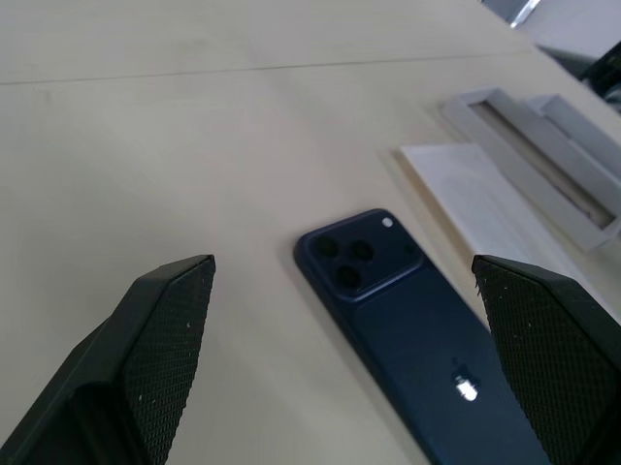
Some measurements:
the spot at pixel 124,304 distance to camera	6.9 centimeters
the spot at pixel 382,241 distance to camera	21.8 centimeters
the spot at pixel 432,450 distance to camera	15.9 centimeters
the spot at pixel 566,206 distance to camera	31.0 centimeters
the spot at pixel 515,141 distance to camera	37.2 centimeters
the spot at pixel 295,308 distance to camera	18.1 centimeters
